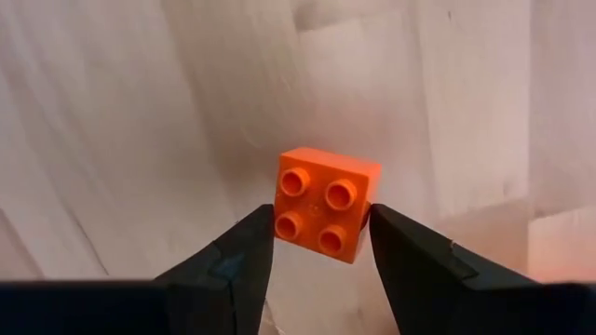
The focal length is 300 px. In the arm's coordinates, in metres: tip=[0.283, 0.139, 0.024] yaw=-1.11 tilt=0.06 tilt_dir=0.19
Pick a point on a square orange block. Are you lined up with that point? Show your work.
Square orange block: at (324, 202)
Spot straight below the gripper: (326, 219)
Gap right in the picture: about -0.002 m
Gap up in the picture: about 0.010 m
Picture right, in the arm's axes = (cos(yaw), sin(yaw)) = (cos(-1.11), sin(-1.11)) = (0.445, -0.896)
Picture up, in the arm's axes = (-sin(yaw), cos(yaw)) = (0.896, 0.445)
Move = gap right * picture right + gap up * picture up = -0.002 * (0.445, -0.896) + 0.010 * (0.896, 0.445) = (0.008, 0.006) m
Target = tip + move = (0.283, 0.139) + (0.008, 0.006) = (0.291, 0.145) m
Length of the move = sqrt(0.008^2 + 0.006^2) = 0.010 m
Lined up (within 0.02 m)? 0.010 < 0.02, so yes
